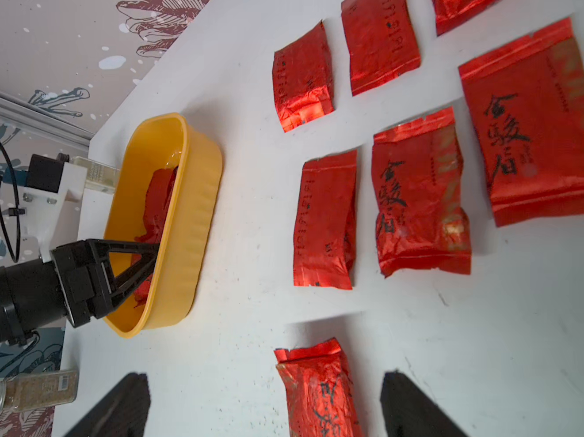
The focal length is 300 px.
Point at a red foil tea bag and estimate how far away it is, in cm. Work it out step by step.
Pixel: (554, 160)
Edges: (509, 43), (567, 215)
Size in the image = sqrt((567 - 509)^2 + (215 - 43)^2) = 182 px
True size ≈ 10.3 cm
Distance = focal length * true size / size in the image = 300 * 10.3 / 182 = 17.0 cm
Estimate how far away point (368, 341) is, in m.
0.22
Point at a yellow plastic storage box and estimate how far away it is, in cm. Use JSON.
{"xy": [165, 144], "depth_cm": 43.5}
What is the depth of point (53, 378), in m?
0.51
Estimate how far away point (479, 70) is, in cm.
19.2
